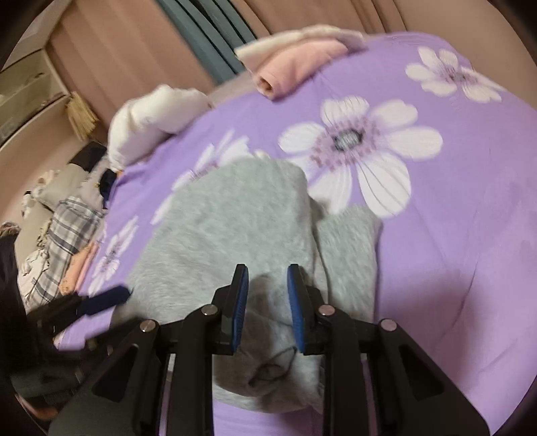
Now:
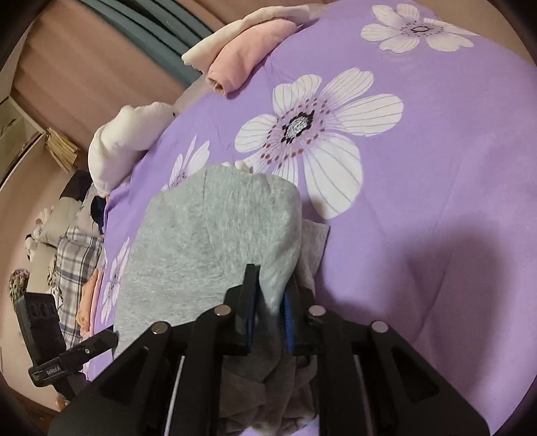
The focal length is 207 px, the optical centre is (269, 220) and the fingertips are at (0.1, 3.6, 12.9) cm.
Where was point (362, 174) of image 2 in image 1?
[411, 187]
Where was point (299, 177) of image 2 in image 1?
[353, 182]
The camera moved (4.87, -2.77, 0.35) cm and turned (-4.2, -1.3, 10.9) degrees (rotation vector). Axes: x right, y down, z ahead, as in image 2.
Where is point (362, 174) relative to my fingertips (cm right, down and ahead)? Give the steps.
In image 1: (411, 187)
Lens distortion: too large to triangulate
Depth by eye ≈ 13.4 cm
Right of the camera ≈ 6.7 cm
Down from the camera ≈ -3.3 cm
Offset = (right, down, depth) - fingertips = (6.7, -3.3, 13.4) - (0.1, 3.6, 12.9) = (6.6, -6.9, 0.5) cm
Between the fingers? no
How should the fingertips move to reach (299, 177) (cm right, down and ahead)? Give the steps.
In image 1: (353, 182)
Lens distortion: too large to triangulate
Depth by eye ≈ 17.3 cm
Right of the camera = (x - centre x) * depth / focal length = (299 - 269) * 17.3 / 207 = 2.5 cm
Down from the camera = (y - centre y) * depth / focal length = (177 - 220) * 17.3 / 207 = -3.6 cm
Offset = (right, down, depth) - fingertips = (2.5, -3.6, 17.3) - (0.1, 3.6, 12.9) = (2.4, -7.2, 4.4) cm
Between the fingers? no
